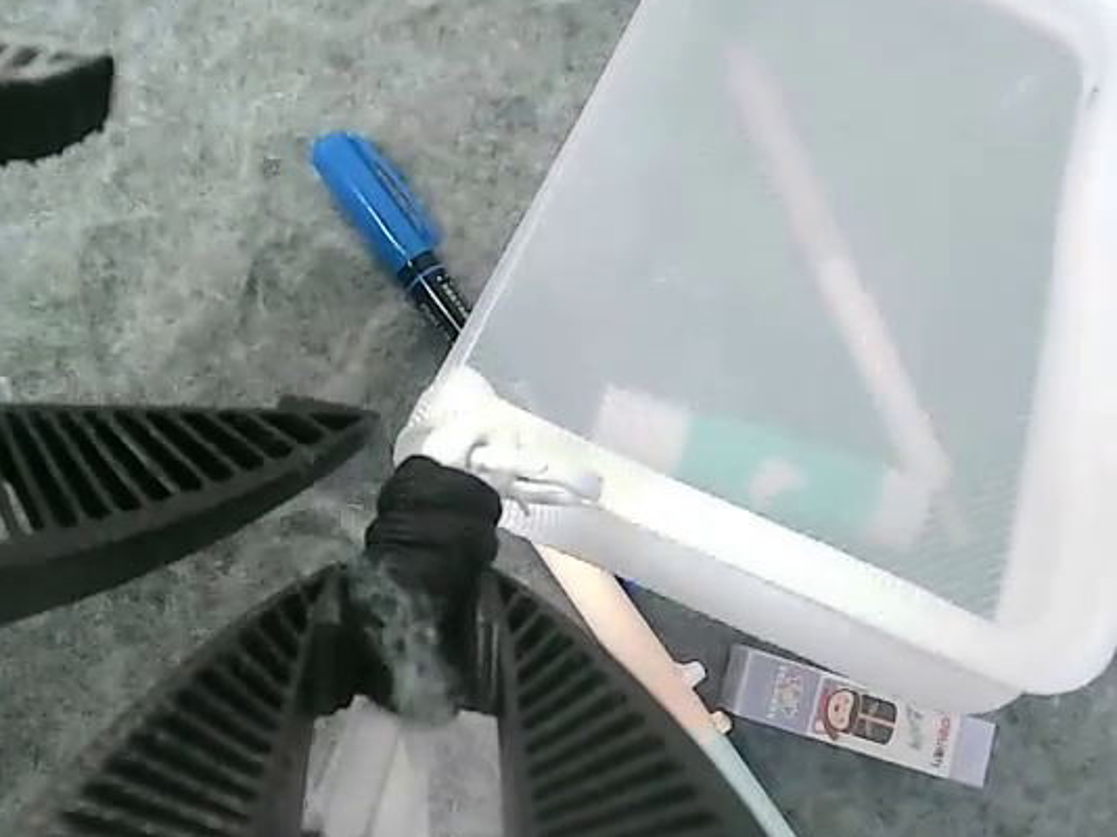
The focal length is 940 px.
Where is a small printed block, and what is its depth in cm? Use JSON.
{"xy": [848, 714], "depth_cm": 23.0}
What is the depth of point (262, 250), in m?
0.25
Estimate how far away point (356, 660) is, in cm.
12.4
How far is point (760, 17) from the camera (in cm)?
26.4
